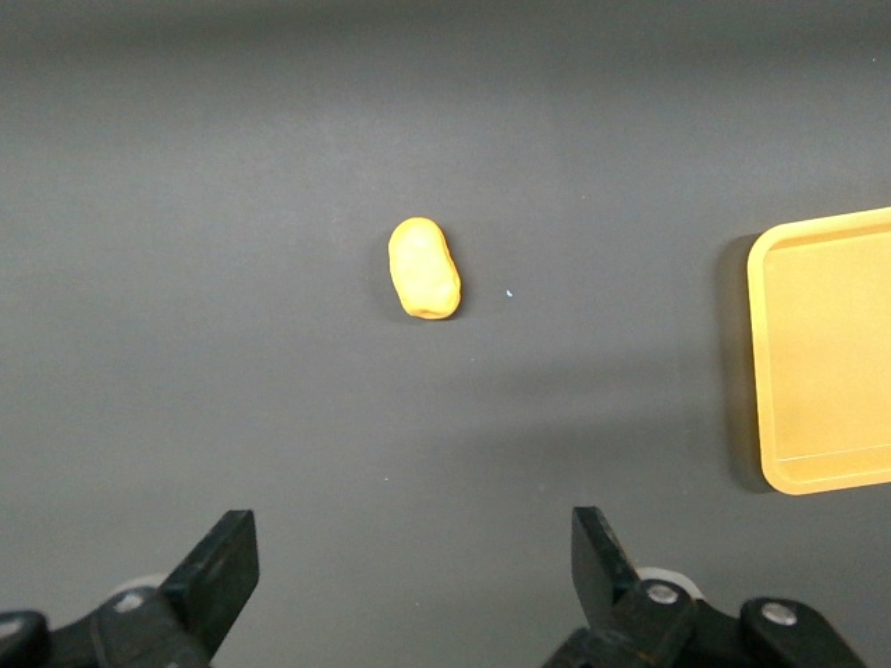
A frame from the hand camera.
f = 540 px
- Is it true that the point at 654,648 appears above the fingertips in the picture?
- No.
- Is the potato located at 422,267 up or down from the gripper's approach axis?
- Move up.
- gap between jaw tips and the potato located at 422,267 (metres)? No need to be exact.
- 0.34 m from the fingertips.
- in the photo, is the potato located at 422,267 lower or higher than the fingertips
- The potato located at 422,267 is higher in the photo.
